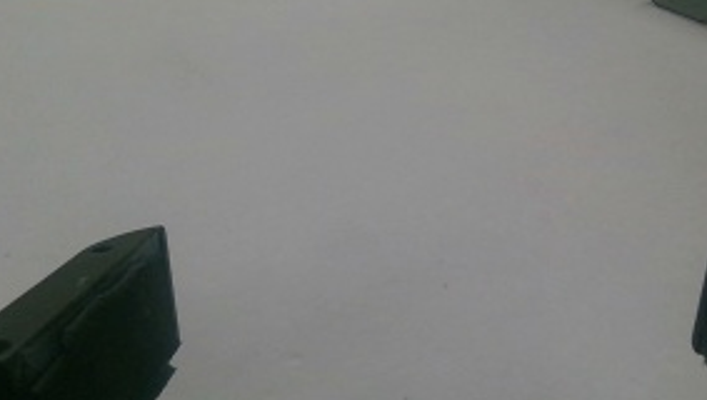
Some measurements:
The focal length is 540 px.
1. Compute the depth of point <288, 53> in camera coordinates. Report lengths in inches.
12.3 in.
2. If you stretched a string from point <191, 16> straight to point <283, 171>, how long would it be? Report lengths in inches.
7.0 in.
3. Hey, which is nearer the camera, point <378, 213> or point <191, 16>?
Point <378, 213>.
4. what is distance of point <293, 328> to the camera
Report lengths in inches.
6.3 in.
